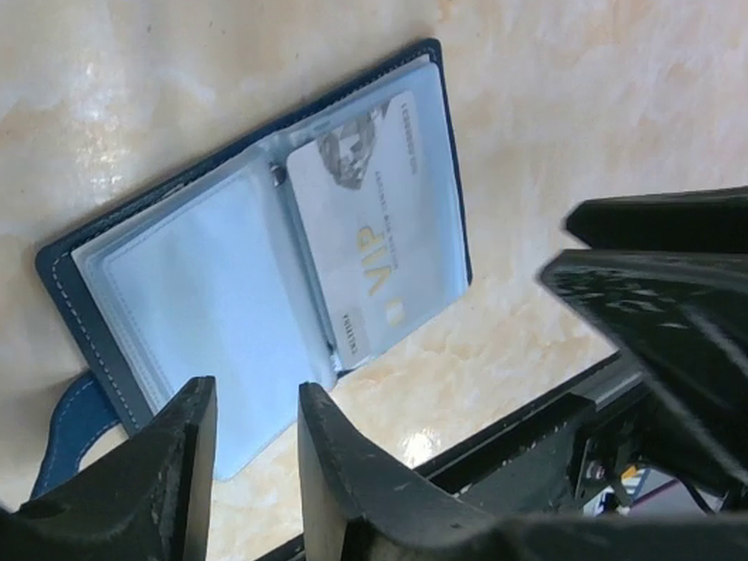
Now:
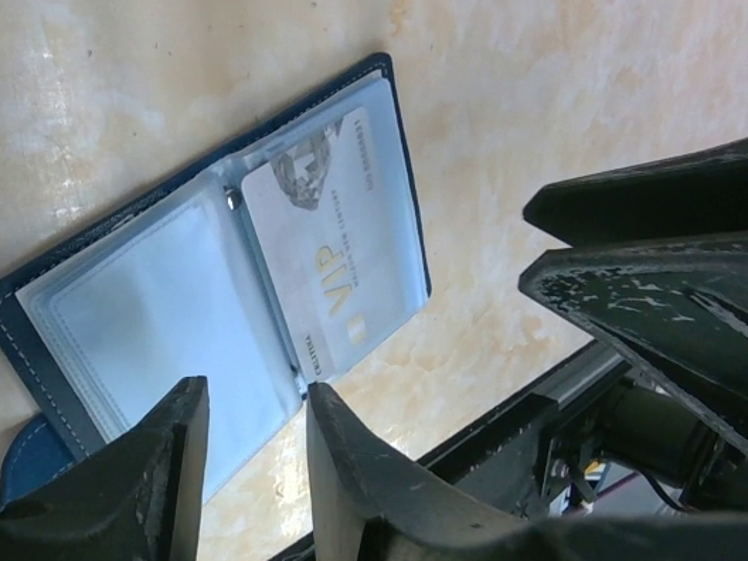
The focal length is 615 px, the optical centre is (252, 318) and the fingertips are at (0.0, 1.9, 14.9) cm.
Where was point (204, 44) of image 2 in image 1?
[256, 24]
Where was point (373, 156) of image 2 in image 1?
[418, 140]
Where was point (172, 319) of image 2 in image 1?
[215, 288]
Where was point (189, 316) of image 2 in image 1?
[231, 286]
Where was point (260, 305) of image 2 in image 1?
[300, 280]
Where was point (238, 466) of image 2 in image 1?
[271, 439]
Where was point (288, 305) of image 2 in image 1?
[327, 282]
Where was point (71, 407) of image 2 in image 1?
[117, 366]
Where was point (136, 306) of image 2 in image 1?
[183, 273]
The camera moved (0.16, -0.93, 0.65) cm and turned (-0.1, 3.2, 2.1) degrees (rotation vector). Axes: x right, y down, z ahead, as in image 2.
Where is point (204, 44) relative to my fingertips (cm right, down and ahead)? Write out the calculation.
Match in image 1: (256, 24)
Lens distortion: small, but the point shifts too little to triangulate reliably
Estimated depth ~ 16.7 cm
Right of the camera = (x - centre x) * depth / focal length = (204 - 252) * 16.7 / 615 = -1.3 cm
Down from the camera = (y - centre y) * depth / focal length = (44 - 318) * 16.7 / 615 = -7.4 cm
Offset = (right, down, depth) - fingertips = (-1.3, -7.4, 16.7) - (0.0, 1.9, 14.9) = (-1.3, -9.3, 1.8) cm
Would the fingertips close on that exact spot? no
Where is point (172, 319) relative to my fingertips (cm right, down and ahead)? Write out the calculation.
Match in image 1: (215, 288)
Lens distortion: small
Without the rotation = (215, 288) rotated by (0.1, -3.2, -2.1) degrees = (179, 289)
Parallax in y = 289 - 319 = -30 px
Pixels from centre = 289 - 318 = -29 px
Depth = (focal length * move down - pixels from centre * move ahead) / parallax = (615 * (-0.93) - (-29) * 0.65) / (-30) = (-571.95 - (-18.85)) / (-30) = -553.1 / (-30) = 18.4 cm
Right of the camera = (x - centre x) * depth / focal length = (172 - 252) * 18.4 / 615 = -2.4 cm
Down from the camera = (y - centre y) * depth / focal length = (319 - 318) * 18.4 / 615 = 0.0 cm
Offset = (right, down, depth) - fingertips = (-2.4, 0.0, 18.4) - (0.0, 1.9, 14.9) = (-2.4, -1.9, 3.5) cm
Would the fingertips close on that exact spot? no
